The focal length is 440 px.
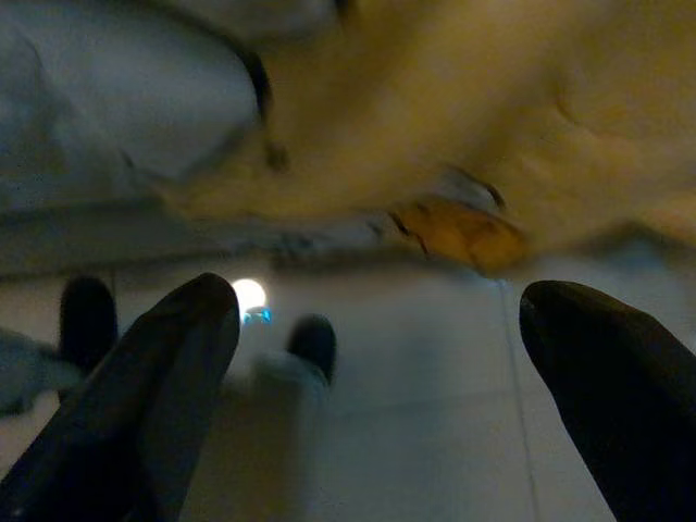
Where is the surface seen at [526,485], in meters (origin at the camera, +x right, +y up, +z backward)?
(0.245, -0.309, -0.602)

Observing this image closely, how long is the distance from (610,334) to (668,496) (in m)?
0.023

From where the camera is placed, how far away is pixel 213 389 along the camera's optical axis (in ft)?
0.289

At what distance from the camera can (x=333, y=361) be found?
0.591m

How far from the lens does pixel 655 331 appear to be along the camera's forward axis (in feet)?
0.235

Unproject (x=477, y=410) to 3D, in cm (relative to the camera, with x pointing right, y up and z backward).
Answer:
(18.0, -20.9, -60.8)

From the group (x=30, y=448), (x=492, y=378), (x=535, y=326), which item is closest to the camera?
(x=30, y=448)

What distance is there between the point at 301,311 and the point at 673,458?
55.7 cm

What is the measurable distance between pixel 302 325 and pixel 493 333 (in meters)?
0.265

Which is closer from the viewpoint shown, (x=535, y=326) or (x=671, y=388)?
(x=671, y=388)

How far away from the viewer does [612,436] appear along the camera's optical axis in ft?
0.239

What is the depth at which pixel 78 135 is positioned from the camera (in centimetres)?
19.5

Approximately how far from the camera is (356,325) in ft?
1.999

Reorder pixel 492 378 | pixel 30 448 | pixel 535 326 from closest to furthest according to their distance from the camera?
1. pixel 30 448
2. pixel 535 326
3. pixel 492 378

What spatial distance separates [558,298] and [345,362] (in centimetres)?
53.0

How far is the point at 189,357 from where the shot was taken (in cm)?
7.3

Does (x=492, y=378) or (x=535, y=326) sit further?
(x=492, y=378)

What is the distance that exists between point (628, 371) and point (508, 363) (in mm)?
590

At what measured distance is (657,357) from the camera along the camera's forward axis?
0.217ft

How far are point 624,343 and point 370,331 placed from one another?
54.7 centimetres

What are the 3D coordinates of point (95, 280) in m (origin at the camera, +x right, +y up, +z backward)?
(-0.336, -0.028, -0.589)

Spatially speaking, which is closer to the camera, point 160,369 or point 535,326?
point 160,369

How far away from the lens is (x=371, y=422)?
593mm
